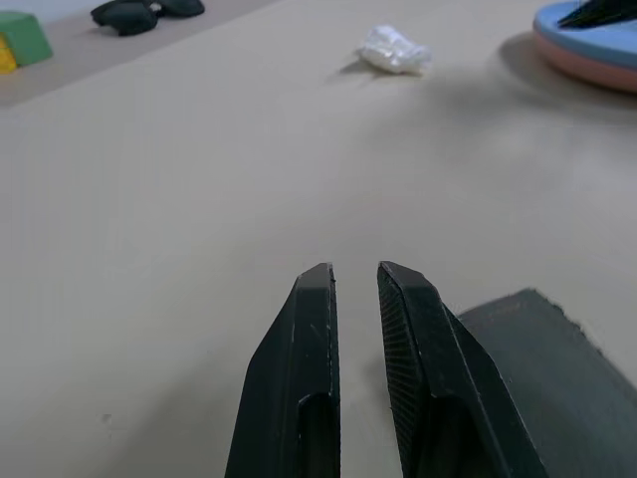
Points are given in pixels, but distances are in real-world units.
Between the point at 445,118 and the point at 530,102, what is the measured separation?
0.232ft

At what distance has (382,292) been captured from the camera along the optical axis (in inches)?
3.67

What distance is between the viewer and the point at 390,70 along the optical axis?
34.0 cm

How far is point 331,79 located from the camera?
0.332 metres

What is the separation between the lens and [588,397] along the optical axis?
0.114 metres

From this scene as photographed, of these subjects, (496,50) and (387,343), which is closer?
(387,343)

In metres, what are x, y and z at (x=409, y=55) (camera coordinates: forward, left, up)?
(0.344, -0.080, 0.163)

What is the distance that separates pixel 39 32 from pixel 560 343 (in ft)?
1.756

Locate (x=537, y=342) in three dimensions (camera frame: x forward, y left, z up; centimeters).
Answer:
(12.9, -7.2, -3.4)

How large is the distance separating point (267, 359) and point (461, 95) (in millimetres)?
298

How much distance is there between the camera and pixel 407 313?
72 mm

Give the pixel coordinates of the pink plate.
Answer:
(586,72)

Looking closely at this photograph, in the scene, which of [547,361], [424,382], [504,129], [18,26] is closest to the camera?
[424,382]

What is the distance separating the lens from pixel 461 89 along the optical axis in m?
0.311

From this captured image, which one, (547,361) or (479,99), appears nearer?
(547,361)

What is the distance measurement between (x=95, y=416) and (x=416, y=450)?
0.122m

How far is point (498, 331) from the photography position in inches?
5.17

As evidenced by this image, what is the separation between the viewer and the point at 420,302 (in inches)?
2.92
